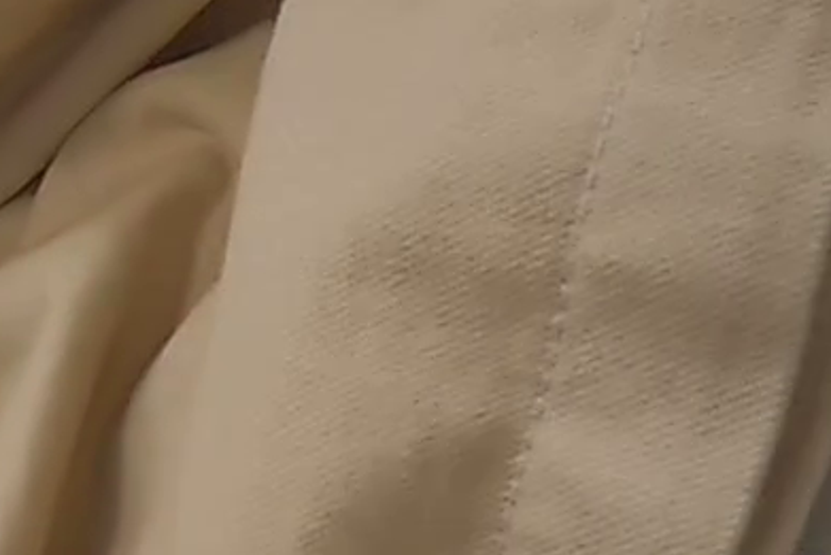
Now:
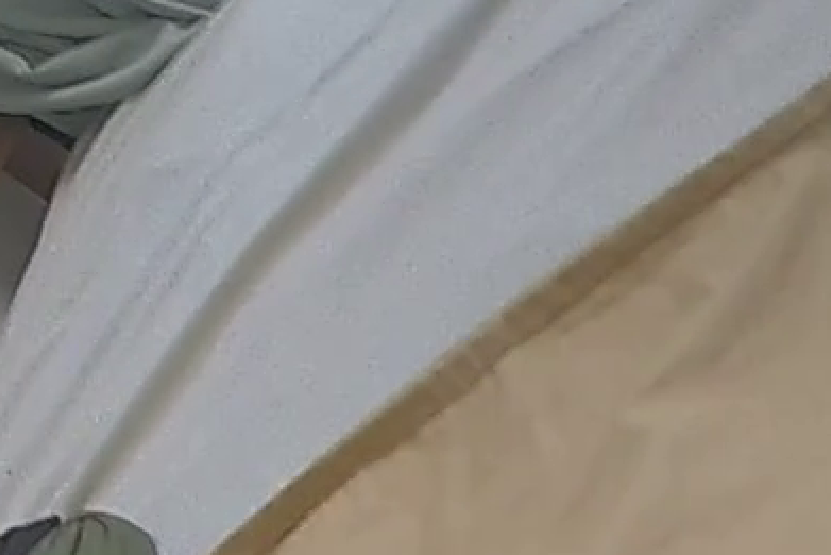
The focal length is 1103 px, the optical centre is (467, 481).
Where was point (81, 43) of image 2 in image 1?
out of view
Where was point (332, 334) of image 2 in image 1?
out of view
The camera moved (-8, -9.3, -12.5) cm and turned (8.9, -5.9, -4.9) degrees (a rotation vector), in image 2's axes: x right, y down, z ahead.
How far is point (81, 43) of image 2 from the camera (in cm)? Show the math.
In image 1: out of view, so can't triangulate
Estimated depth ≈ 130.6 cm
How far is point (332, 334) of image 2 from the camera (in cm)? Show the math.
In image 1: out of view, so can't triangulate
Estimated depth ≈ 58.8 cm
